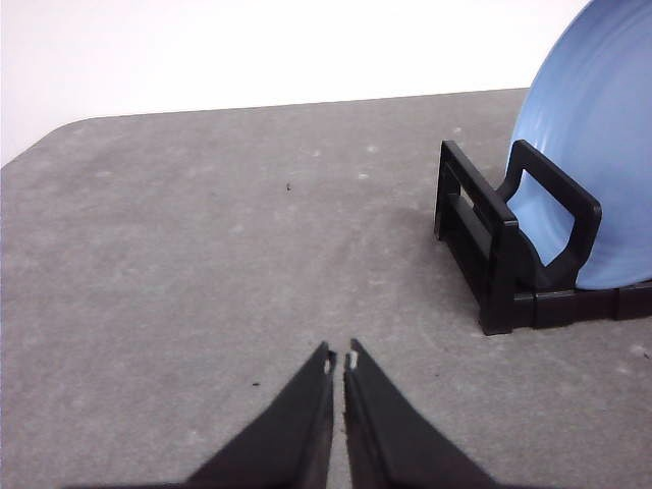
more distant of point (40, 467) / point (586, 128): point (586, 128)
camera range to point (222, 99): 699 mm
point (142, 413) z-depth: 249 mm
